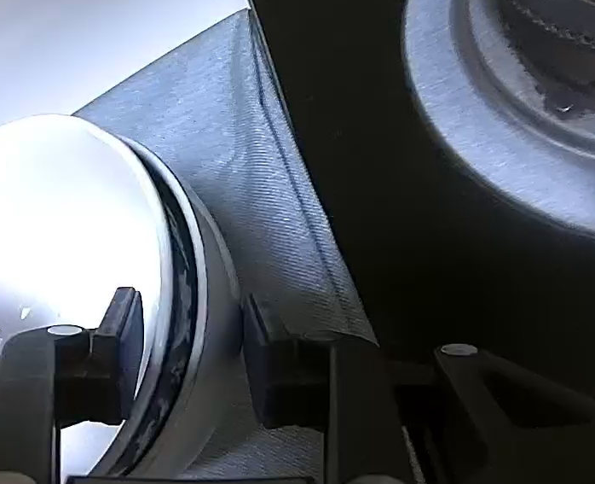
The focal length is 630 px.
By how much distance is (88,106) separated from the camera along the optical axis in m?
0.328

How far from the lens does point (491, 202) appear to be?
0.214 m

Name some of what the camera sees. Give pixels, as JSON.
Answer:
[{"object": "blue-rimmed bowl", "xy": [210, 306]}]

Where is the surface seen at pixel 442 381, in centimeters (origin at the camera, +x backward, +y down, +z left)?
(-8.9, 2.0, -2.1)

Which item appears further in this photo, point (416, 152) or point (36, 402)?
point (416, 152)

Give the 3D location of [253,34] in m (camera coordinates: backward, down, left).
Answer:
(-0.294, -0.099, 0.020)

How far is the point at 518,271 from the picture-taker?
201 mm

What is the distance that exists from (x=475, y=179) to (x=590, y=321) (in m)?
0.066

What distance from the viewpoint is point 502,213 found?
211mm

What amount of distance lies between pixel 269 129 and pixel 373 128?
4.4 cm

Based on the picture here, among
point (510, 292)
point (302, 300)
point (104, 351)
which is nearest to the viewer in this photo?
point (104, 351)

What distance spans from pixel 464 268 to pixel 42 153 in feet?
0.452

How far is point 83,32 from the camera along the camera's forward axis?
0.381 m

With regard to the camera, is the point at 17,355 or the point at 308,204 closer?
the point at 17,355

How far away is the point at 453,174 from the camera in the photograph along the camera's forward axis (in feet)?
0.738

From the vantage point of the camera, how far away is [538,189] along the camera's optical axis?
8.09 inches

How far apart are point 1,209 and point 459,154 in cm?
15.7

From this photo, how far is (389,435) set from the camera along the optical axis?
74 millimetres
